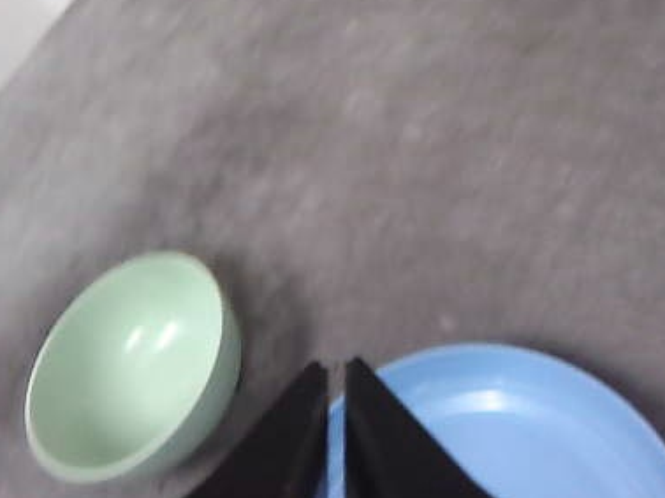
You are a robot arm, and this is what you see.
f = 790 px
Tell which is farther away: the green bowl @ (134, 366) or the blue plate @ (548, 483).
the green bowl
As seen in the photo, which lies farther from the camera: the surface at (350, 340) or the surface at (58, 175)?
the surface at (58, 175)
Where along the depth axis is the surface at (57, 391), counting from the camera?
about 49.6 cm
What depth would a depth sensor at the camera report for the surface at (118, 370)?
about 51.4 cm
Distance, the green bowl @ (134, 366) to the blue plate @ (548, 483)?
about 27.2 cm
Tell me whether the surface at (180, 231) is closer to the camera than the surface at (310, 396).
no
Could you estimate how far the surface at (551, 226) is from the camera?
about 43.3 cm
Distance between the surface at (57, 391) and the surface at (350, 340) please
about 18.7 cm
